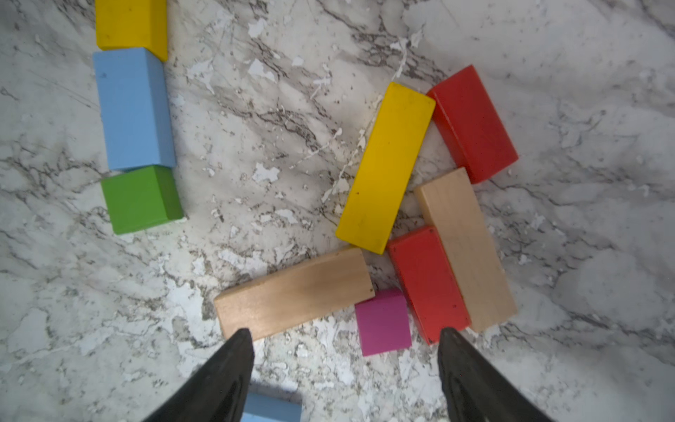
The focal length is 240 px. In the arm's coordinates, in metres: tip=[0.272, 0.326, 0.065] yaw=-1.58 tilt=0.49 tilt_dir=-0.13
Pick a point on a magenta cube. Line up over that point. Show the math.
Magenta cube: at (383, 311)
Spot straight below the gripper: (335, 304)
Offset right in the picture ≈ 0.028 m
Offset up in the picture ≈ -0.004 m
Picture right, in the arm's axes = (cos(yaw), sin(yaw)) = (cos(-1.58), sin(-1.58)) = (-0.009, -1.000)
Picture up, in the arm's axes = (-sin(yaw), cos(yaw)) = (1.000, -0.009)
Move = offset right × picture right + offset up × picture up = 0.028 × (-0.009, -1.000) + (-0.004) × (1.000, -0.009) = (-0.004, -0.028) m
Target = tip + move = (0.272, 0.326) + (-0.004, -0.028) = (0.268, 0.298) m
Length of the move = √((-0.004)² + (-0.028)²) = 0.028 m
Lined up before the move (within 0.02 m)? 0.028 ≥ 0.02, so no
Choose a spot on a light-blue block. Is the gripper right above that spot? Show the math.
Light-blue block: at (130, 71)
Spot straight below the gripper: (335, 304)
Offset right in the picture ≈ -0.115 m
Offset up in the picture ≈ 0.122 m
Picture right, in the arm's axes = (cos(yaw), sin(yaw)) = (cos(-1.58), sin(-1.58)) = (-0.009, -1.000)
Picture up, in the arm's axes = (-sin(yaw), cos(yaw)) = (1.000, -0.009)
Move = offset right × picture right + offset up × picture up = -0.115 × (-0.009, -1.000) + 0.122 × (1.000, -0.009) = (0.123, 0.114) m
Target = tip + move = (0.272, 0.326) + (0.123, 0.114) = (0.395, 0.440) m
Length of the move = √(0.123² + 0.114²) = 0.168 m
Lined up (within 0.02 m)? 0.168 ≥ 0.02, so no
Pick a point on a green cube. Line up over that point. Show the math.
Green cube: at (141, 194)
Spot straight below the gripper: (335, 304)
Offset right in the picture ≈ -0.109 m
Offset up in the picture ≈ 0.059 m
Picture right, in the arm's axes = (cos(yaw), sin(yaw)) = (cos(-1.58), sin(-1.58)) = (-0.009, -1.000)
Picture up, in the arm's axes = (-sin(yaw), cos(yaw)) = (1.000, -0.009)
Move = offset right × picture right + offset up × picture up = -0.109 × (-0.009, -1.000) + 0.059 × (1.000, -0.009) = (0.060, 0.108) m
Target = tip + move = (0.272, 0.326) + (0.060, 0.108) = (0.332, 0.434) m
Length of the move = √(0.060² + 0.108²) = 0.124 m
Lined up before the move (within 0.02 m)? 0.124 ≥ 0.02, so no
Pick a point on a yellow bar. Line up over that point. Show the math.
Yellow bar: at (406, 110)
Spot straight below the gripper: (335, 304)
Offset right in the picture ≈ 0.040 m
Offset up in the picture ≈ 0.105 m
Picture right, in the arm's axes = (cos(yaw), sin(yaw)) = (cos(-1.58), sin(-1.58)) = (-0.009, -1.000)
Picture up, in the arm's axes = (-sin(yaw), cos(yaw)) = (1.000, -0.009)
Move = offset right × picture right + offset up × picture up = 0.040 × (-0.009, -1.000) + 0.105 × (1.000, -0.009) = (0.105, -0.041) m
Target = tip + move = (0.272, 0.326) + (0.105, -0.041) = (0.377, 0.285) m
Length of the move = √(0.105² + (-0.041)²) = 0.113 m
Lined up before the move (within 0.02 m)? 0.113 ≥ 0.02, so no
